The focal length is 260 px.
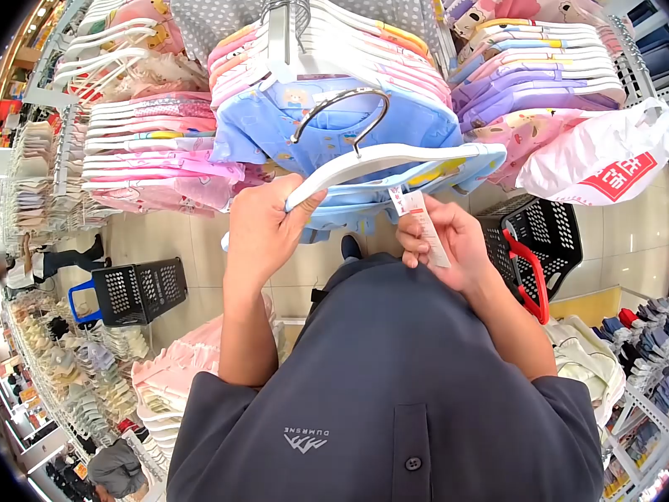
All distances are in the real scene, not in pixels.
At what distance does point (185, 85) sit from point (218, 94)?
0.298m

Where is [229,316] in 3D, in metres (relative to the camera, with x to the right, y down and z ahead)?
(-0.120, 0.074, 0.269)

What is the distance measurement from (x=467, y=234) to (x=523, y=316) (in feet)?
0.478

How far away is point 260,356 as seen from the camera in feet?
0.964

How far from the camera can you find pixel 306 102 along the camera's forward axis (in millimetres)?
354

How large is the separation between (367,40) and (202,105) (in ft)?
1.331

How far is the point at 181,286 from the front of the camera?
4.975ft

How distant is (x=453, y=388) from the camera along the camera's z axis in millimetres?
178

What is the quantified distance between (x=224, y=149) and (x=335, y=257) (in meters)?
0.925

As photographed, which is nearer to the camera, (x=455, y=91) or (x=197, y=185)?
(x=455, y=91)

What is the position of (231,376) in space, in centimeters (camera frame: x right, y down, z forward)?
(-13.8, 16.5, 29.3)

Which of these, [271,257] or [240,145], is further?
[240,145]

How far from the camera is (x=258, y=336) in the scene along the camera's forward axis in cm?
28.4

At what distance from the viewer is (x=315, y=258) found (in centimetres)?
139.8

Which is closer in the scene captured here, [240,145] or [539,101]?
[539,101]

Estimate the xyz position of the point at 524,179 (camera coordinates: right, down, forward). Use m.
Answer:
(0.394, -0.150, 0.413)

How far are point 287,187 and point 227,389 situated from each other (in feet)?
0.863

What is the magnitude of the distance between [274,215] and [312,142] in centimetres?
31.2

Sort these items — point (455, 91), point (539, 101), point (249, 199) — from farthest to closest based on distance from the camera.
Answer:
1. point (455, 91)
2. point (539, 101)
3. point (249, 199)

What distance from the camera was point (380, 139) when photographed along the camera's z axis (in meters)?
0.440

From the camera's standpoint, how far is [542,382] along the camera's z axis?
0.233 meters

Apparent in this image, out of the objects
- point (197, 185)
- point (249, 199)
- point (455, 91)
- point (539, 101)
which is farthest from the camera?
point (197, 185)

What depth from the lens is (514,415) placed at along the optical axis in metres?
0.140
